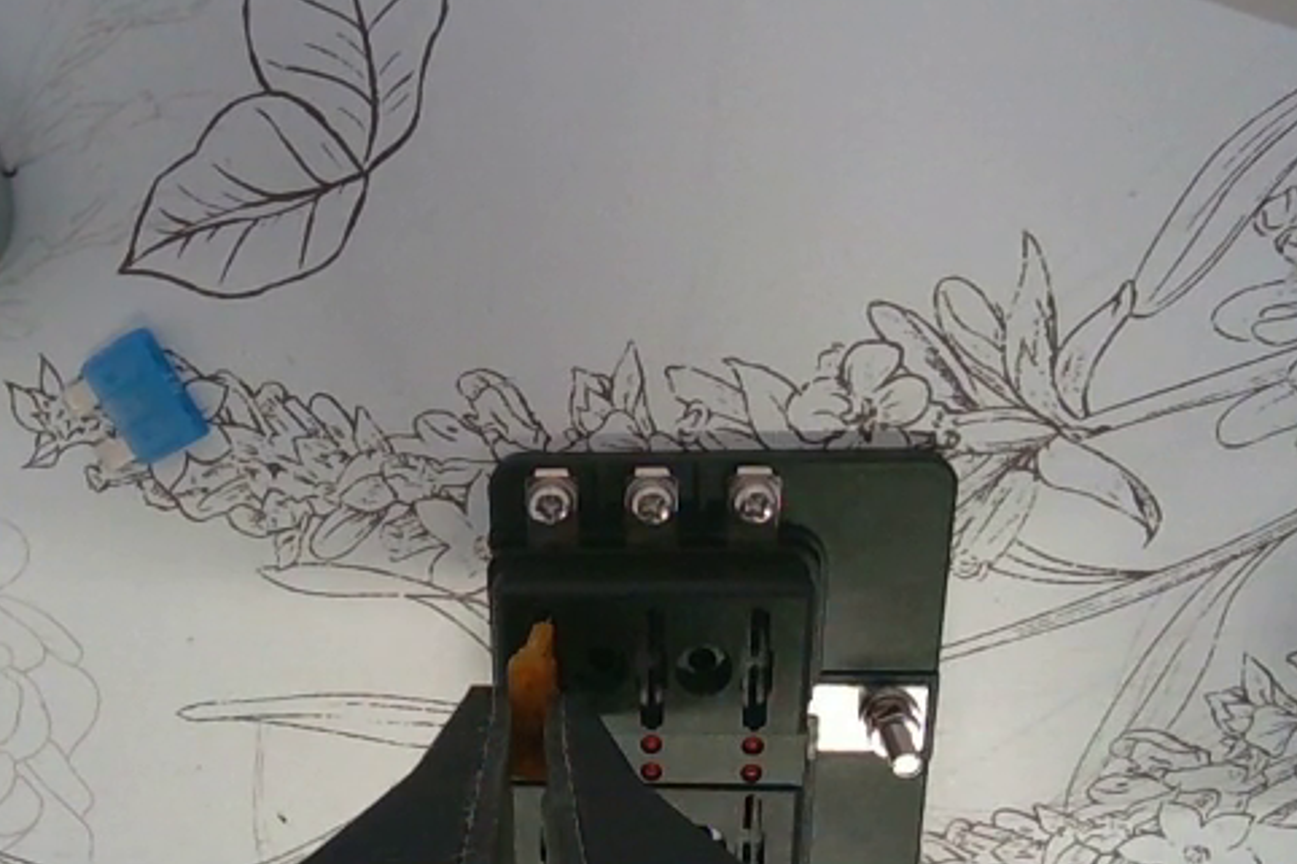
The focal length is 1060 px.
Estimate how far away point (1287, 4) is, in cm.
13.6
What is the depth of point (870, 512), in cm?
15.9
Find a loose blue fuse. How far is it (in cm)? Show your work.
Position in the image: (143, 394)
Edge pixels: (105, 345), (161, 458)
Size in pixels = sqrt((161 - 105)**2 + (458 - 345)**2) = 126 px
True size ~ 1.9 cm
Distance from the camera = focal length * true size / size in pixels = 1060 * 1.9 / 126 = 16.0 cm
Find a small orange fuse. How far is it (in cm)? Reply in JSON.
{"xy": [536, 671], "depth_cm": 14.8}
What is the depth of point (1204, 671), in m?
0.168
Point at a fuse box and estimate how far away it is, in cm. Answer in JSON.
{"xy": [717, 641], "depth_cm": 15.2}
